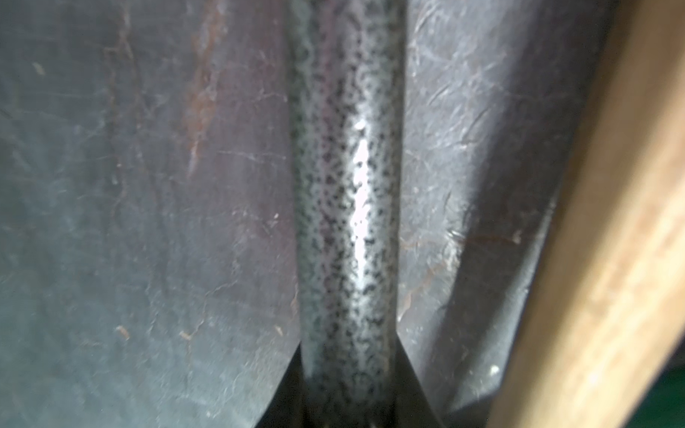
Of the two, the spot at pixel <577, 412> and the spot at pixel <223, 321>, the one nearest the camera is the spot at pixel <577, 412>.
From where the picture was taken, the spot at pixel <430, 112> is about 0.077 m away.
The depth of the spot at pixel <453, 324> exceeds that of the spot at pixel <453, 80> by 0.030 m.
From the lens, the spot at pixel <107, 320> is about 0.141 m away.
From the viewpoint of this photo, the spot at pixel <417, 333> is 0.108 m away.
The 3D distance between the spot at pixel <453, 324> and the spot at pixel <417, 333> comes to 0.015 m.
